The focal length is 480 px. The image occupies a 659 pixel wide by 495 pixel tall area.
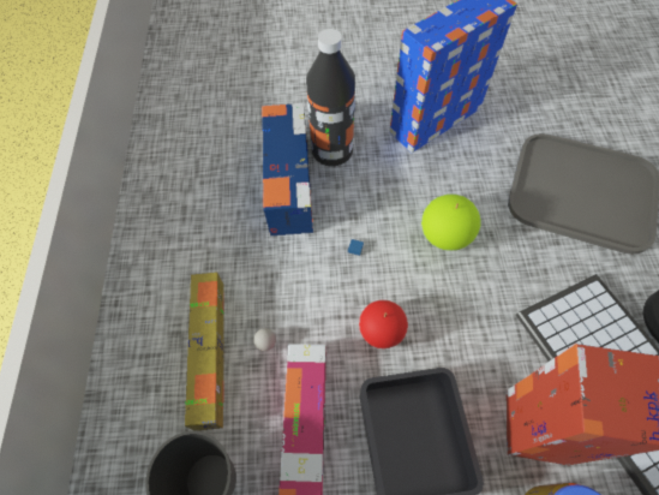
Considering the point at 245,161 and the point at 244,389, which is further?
the point at 245,161

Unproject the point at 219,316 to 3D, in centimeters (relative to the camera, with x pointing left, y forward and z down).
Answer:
(14.7, 63.3, 9.2)

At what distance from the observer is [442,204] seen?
0.660 meters

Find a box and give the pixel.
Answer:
(589, 407)

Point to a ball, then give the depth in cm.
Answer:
[264,339], 61.9 cm

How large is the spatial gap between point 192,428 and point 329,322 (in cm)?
21.8

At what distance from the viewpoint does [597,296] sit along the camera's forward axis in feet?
2.146

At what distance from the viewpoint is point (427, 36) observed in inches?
24.84

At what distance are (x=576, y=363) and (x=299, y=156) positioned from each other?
1.460 feet

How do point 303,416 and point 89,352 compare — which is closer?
point 303,416

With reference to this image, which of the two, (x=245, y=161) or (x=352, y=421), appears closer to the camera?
(x=352, y=421)

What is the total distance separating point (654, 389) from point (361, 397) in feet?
0.950

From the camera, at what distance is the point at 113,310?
673 millimetres

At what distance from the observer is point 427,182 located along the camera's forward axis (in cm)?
76.5

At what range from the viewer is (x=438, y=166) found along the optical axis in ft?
2.556

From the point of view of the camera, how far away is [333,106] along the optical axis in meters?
0.665

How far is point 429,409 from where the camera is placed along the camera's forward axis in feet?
1.968

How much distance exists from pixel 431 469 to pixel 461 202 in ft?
1.117

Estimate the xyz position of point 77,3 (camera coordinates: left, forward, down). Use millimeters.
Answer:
(1142, 2124, -1107)

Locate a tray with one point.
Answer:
(586, 194)
